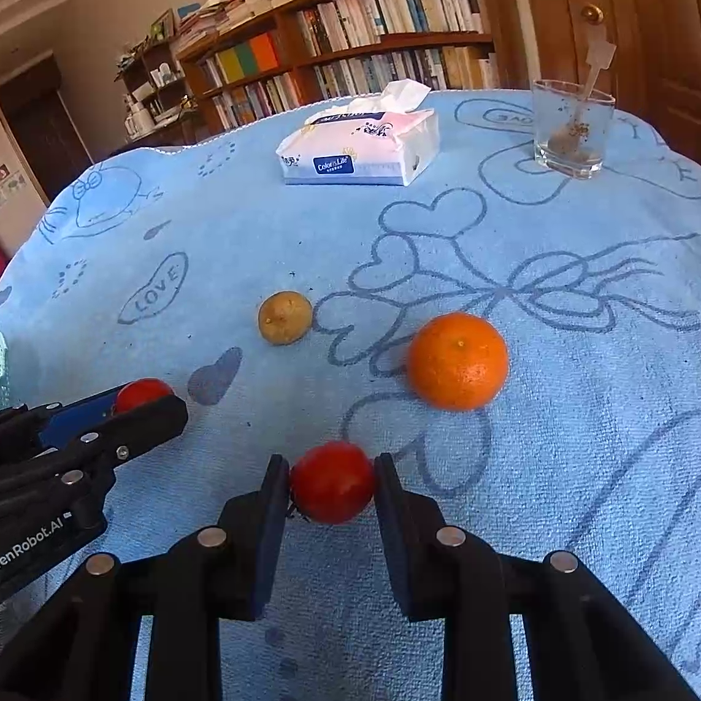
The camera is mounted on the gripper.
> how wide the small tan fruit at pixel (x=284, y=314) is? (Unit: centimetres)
Looks like 2.7 centimetres.
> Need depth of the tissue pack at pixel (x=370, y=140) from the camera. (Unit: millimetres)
It's about 252 millimetres away.
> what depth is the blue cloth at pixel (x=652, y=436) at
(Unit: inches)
It's 4.3 inches away.
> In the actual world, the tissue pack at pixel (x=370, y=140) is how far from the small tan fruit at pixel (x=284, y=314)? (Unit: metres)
Estimated: 0.173 metres.
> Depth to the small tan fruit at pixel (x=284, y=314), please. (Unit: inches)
I'd estimate 7.2 inches.
